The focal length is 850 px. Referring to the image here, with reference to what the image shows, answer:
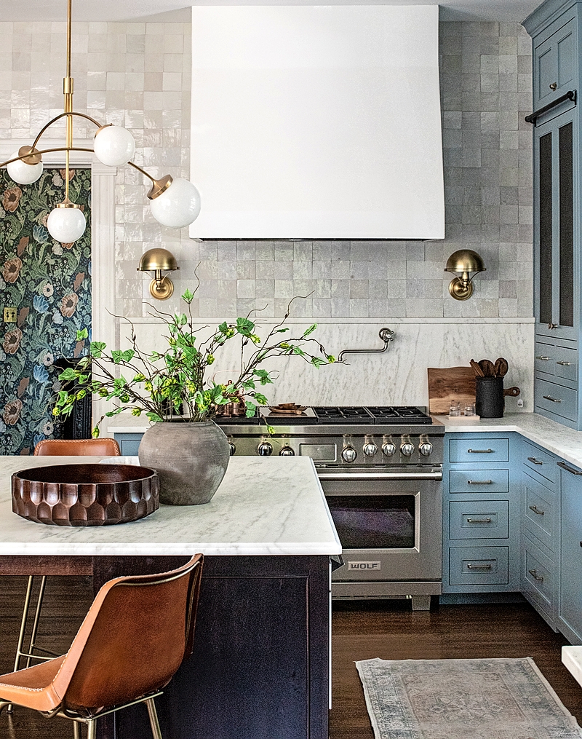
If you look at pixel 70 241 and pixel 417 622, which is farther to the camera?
pixel 417 622

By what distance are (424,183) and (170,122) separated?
5.00ft

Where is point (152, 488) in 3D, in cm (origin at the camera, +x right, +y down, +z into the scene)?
(-39, 33, 236)

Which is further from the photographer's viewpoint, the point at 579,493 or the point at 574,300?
the point at 574,300

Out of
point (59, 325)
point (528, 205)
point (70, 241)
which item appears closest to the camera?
point (70, 241)

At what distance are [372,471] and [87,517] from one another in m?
2.25

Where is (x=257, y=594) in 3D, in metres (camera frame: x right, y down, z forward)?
(-0.09, 0.60, 2.24)

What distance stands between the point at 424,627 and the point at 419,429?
963 mm

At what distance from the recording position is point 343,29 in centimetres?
450

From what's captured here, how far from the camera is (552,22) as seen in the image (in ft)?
14.8

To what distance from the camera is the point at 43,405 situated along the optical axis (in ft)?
21.6

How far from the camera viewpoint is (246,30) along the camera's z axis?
14.8 feet

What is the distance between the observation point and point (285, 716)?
88.7 inches

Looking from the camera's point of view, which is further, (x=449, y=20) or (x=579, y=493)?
(x=449, y=20)

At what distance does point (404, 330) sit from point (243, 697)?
3013 mm

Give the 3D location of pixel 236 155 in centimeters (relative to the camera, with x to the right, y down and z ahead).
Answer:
(-29, -114, 450)

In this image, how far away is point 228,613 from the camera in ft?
7.41

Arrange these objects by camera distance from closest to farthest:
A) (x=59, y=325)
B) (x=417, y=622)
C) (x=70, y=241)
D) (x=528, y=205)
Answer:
(x=70, y=241) → (x=417, y=622) → (x=528, y=205) → (x=59, y=325)

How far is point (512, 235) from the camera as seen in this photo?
195 inches

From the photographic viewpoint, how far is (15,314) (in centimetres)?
656

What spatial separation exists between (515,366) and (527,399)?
8.1 inches

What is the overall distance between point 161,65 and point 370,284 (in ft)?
5.73

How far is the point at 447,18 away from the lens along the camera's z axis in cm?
480
